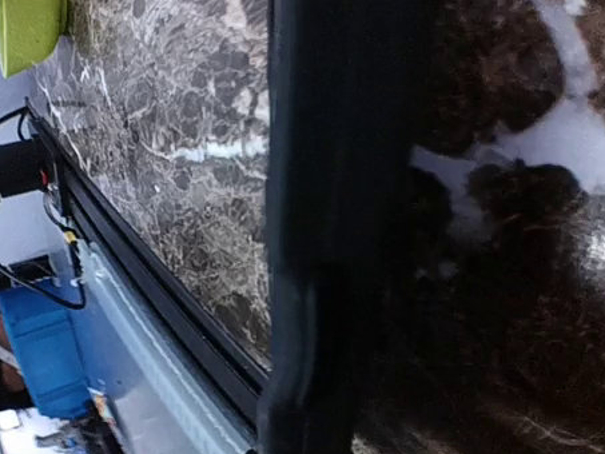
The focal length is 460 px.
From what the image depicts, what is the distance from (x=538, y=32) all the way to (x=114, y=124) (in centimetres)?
23.4

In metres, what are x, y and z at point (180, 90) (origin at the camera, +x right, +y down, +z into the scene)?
(-0.047, -0.053, 0.167)

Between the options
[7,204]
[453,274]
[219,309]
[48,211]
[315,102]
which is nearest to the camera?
[315,102]

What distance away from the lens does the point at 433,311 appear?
0.318 feet

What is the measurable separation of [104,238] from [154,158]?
14.5cm

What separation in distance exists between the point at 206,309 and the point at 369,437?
0.320 ft

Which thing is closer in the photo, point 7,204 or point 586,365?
point 586,365

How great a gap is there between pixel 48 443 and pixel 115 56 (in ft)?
12.980

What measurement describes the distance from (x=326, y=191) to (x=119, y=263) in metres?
0.269

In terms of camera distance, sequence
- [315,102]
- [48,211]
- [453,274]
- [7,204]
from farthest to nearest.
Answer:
[7,204], [48,211], [453,274], [315,102]

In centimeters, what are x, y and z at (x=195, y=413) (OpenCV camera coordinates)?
(-6.2, 10.8, 24.5)

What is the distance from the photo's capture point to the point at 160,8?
16.5 centimetres

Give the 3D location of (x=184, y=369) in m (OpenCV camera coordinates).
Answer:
(-0.066, 0.079, 0.242)

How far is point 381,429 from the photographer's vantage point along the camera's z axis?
0.121 meters

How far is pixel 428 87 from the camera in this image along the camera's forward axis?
8.4cm

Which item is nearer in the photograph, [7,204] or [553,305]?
[553,305]

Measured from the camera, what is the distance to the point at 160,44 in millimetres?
172

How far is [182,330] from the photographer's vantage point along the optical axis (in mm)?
231

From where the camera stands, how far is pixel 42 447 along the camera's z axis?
10.076 feet

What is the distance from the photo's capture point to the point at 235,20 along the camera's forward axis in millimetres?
128

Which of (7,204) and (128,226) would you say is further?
(7,204)

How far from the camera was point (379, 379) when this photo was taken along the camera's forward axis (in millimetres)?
116

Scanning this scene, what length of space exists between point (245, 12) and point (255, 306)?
0.098 m
